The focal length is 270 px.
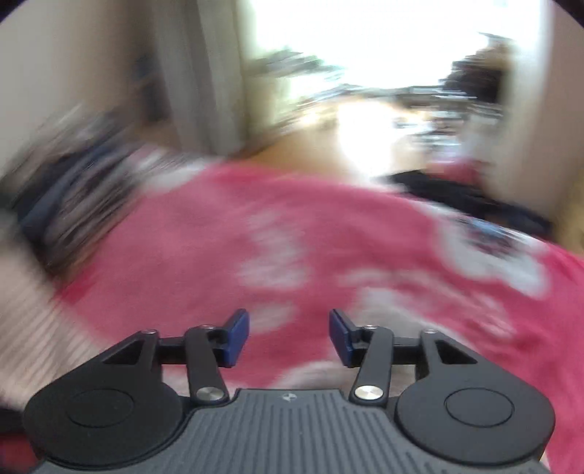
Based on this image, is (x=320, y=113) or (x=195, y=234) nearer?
(x=195, y=234)

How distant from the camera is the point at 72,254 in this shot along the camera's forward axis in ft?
1.038

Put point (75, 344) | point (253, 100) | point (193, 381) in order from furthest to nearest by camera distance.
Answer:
point (253, 100) > point (75, 344) > point (193, 381)

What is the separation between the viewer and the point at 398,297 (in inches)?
11.02

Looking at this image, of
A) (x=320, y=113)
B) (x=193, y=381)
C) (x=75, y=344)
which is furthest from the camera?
(x=320, y=113)

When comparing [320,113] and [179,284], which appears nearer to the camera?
[179,284]

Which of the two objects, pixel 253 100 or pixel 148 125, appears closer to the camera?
pixel 148 125

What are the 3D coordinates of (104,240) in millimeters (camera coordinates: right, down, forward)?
(-311, -21, 369)

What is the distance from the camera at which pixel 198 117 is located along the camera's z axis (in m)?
1.273

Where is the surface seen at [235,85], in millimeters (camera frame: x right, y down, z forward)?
(-369, -1039, 1438)

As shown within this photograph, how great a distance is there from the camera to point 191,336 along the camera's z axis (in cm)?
8.8

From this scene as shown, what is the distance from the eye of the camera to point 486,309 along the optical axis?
0.260m

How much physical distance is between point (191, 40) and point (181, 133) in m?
0.506

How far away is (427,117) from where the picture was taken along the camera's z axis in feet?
5.131

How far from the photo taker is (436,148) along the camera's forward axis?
1437mm

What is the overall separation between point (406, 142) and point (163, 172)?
5.541ft

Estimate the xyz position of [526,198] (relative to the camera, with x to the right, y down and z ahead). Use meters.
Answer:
(1.168, -0.274, 0.984)

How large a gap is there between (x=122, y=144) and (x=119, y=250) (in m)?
0.187

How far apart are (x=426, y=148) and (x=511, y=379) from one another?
1.859m

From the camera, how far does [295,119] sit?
1919 millimetres

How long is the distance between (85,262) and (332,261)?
1.239ft

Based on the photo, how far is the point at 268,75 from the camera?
1602 millimetres

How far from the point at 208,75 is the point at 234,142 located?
18.01 inches
